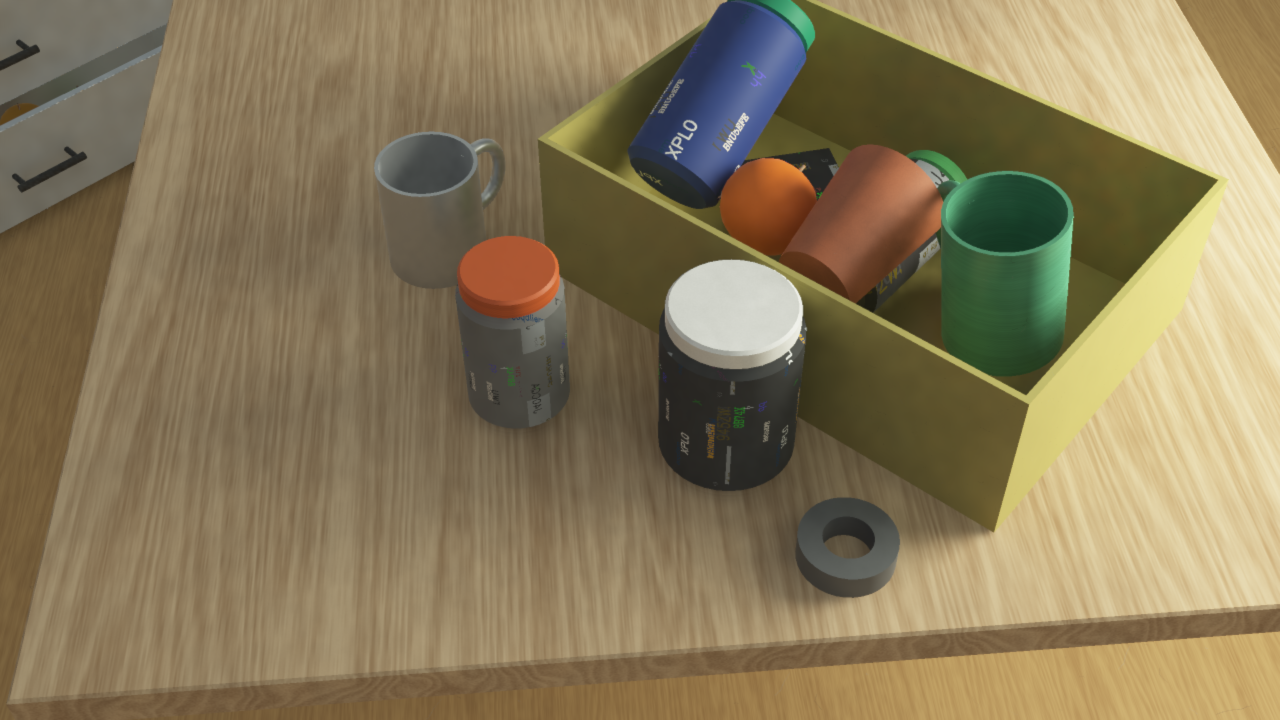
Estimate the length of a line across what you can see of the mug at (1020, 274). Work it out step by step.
Real size ≈ 7.6 cm
Opposite edges: (941, 274), (1068, 274)
Apparent size = 1068 − 941 = 127 px
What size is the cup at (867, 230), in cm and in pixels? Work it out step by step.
Real size ≈ 10.0 cm
Opposite edges: (829, 289), (912, 162)
Apparent size = √((912 − 829)² + (289 − 162)²) = 152 px
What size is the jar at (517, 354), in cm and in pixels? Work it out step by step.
Real size ≈ 12.7 cm
Opposite edges: (502, 237), (527, 426)
Apparent size = √((527 − 502)² + (426 − 237)²) = 191 px
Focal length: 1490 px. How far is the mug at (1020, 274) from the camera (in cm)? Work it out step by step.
Distance from the camera = focal length × real size ÷ apparent size = 1490 × 7.6 ÷ 127 = 89.2 cm
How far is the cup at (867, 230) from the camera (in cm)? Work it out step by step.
Distance from the camera = focal length × real size ÷ apparent size = 1490 × 10.0 ÷ 152 = 98.0 cm
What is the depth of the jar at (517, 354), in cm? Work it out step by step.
Distance from the camera = focal length × real size ÷ apparent size = 1490 × 12.7 ÷ 191 = 99.1 cm
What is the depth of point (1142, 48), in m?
1.29
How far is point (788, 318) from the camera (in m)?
0.88
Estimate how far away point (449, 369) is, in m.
1.03
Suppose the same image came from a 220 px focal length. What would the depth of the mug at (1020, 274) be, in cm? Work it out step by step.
Distance from the camera = focal length × real size ÷ apparent size = 220 × 7.6 ÷ 127 = 13.2 cm
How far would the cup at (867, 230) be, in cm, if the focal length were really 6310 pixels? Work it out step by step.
Distance from the camera = focal length × real size ÷ apparent size = 6310 × 10.0 ÷ 152 = 415.1 cm
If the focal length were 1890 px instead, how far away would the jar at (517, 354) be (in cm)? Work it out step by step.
Distance from the camera = focal length × real size ÷ apparent size = 1890 × 12.7 ÷ 191 = 125.7 cm
